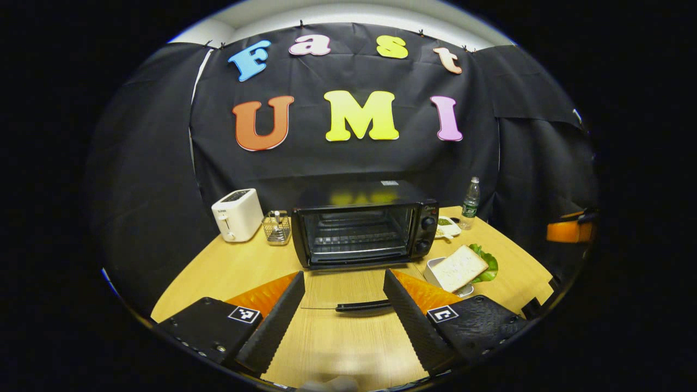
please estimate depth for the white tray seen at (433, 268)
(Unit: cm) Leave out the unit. 31.7
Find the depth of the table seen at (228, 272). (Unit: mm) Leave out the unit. 346
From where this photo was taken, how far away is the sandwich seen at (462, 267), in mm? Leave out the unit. 259
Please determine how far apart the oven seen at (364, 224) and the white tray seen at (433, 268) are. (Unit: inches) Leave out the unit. 10.4
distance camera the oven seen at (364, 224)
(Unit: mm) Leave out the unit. 531
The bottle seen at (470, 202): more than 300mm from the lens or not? yes
